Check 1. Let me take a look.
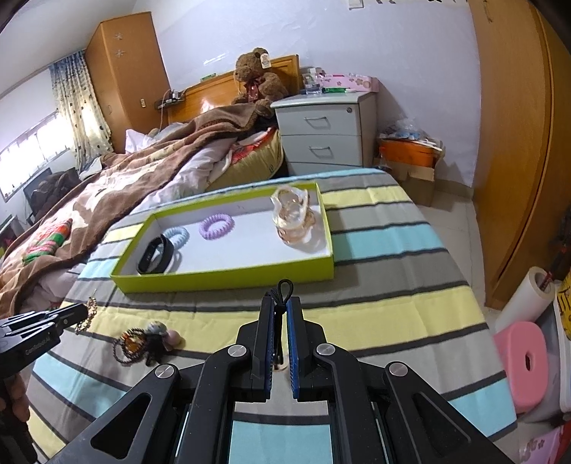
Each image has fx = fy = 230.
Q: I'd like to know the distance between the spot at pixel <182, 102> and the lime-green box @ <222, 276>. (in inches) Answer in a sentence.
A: Taking depth into account, the spot at pixel <182, 102> and the lime-green box @ <222, 276> are 83.5 in apart.
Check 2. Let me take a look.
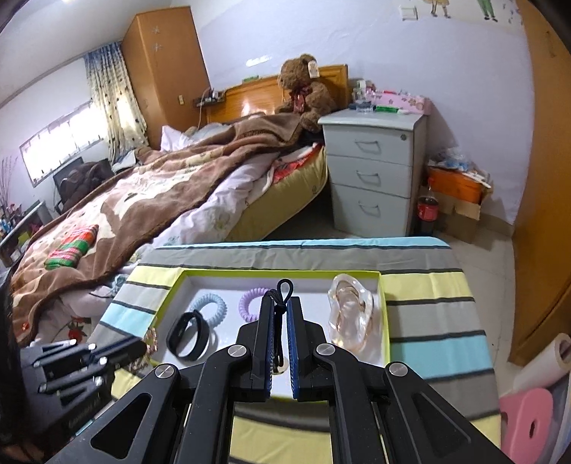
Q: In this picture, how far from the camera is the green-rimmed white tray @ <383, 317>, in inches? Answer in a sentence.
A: The green-rimmed white tray @ <383, 317> appears at a camera distance of 8.4 in.
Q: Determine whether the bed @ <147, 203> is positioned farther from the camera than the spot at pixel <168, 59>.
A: No
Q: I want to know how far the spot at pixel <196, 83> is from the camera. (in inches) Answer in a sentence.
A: The spot at pixel <196, 83> sits 70.5 in from the camera.
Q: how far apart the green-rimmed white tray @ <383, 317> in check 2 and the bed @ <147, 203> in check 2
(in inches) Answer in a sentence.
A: Measured point to point, the green-rimmed white tray @ <383, 317> in check 2 and the bed @ <147, 203> in check 2 are 33.2 in apart.
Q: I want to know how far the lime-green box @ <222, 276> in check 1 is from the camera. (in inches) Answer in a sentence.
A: The lime-green box @ <222, 276> in check 1 is at a depth of 8.7 in.
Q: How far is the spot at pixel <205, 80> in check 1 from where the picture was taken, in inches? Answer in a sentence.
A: The scene depth at the spot at pixel <205, 80> in check 1 is 59.3 in.
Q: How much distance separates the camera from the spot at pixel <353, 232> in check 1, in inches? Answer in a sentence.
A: The camera sees the spot at pixel <353, 232> in check 1 at a depth of 10.9 in.
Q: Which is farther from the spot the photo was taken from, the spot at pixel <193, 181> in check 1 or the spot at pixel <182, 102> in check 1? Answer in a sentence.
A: Of the pair the spot at pixel <193, 181> in check 1 and the spot at pixel <182, 102> in check 1, the one farther out is the spot at pixel <182, 102> in check 1.
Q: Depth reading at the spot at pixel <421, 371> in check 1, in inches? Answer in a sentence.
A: The camera is separated from the spot at pixel <421, 371> in check 1 by 5.2 in.
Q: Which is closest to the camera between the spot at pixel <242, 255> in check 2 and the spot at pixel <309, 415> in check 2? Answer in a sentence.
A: Between the spot at pixel <242, 255> in check 2 and the spot at pixel <309, 415> in check 2, the one more in the foreground is the spot at pixel <309, 415> in check 2.
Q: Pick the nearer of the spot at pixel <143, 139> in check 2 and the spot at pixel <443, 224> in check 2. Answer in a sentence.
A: Checking the spot at pixel <143, 139> in check 2 against the spot at pixel <443, 224> in check 2, the one with less depth is the spot at pixel <443, 224> in check 2.
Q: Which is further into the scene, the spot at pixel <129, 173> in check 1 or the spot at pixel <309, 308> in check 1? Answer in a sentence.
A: Of the spot at pixel <129, 173> in check 1 and the spot at pixel <309, 308> in check 1, the camera is farther from the spot at pixel <129, 173> in check 1.
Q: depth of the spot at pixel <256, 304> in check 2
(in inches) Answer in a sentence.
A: The distance between the lens and the spot at pixel <256, 304> in check 2 is 11.5 in.
